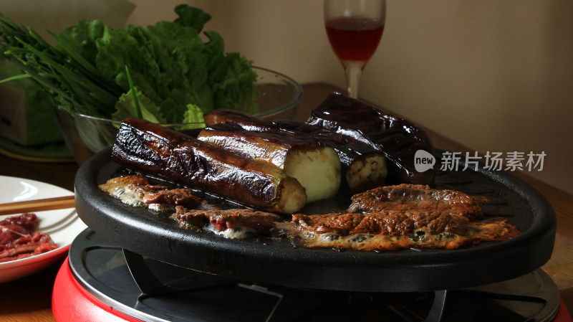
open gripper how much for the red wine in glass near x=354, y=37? 5.5 cm.
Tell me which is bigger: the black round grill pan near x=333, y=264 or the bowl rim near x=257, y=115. The black round grill pan.
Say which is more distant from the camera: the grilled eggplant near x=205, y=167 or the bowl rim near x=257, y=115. The bowl rim.
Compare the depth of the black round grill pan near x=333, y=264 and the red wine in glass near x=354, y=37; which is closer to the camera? The black round grill pan.
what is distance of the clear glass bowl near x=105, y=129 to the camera 93.6 cm.
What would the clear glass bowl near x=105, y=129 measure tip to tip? 24.9 cm.
